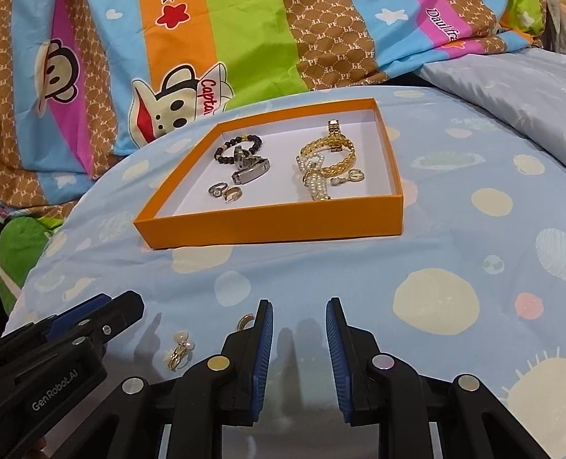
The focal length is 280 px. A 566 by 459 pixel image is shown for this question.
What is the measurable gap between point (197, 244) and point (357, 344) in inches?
6.43

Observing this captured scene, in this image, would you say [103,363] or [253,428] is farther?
[103,363]

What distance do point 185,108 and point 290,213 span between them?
1.377 ft

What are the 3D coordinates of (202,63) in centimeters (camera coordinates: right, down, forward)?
(-15.4, -31.2, 45.5)

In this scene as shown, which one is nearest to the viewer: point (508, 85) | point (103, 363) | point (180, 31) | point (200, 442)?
point (200, 442)

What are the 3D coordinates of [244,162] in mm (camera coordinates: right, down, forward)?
(-41, -71, 293)

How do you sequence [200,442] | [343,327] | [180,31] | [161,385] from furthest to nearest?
[180,31]
[343,327]
[161,385]
[200,442]

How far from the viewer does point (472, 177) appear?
20.0 centimetres

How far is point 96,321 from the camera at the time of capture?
118mm

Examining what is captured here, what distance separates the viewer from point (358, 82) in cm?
44.2

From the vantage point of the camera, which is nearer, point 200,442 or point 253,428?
point 200,442

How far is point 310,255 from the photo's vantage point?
7.16 inches

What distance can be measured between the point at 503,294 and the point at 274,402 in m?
0.136

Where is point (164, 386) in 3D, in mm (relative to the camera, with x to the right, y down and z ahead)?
(-37, 47, 71)

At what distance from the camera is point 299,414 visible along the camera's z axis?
0.366 feet

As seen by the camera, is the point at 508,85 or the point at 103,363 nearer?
the point at 103,363

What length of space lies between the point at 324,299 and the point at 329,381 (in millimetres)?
48

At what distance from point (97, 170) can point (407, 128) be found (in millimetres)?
594

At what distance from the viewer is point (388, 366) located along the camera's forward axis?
2.77 inches

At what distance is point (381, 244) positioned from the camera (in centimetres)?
17.3

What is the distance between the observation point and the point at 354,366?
7.5cm

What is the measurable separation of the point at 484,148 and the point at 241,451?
1.045 feet

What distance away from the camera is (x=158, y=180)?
1.121 feet
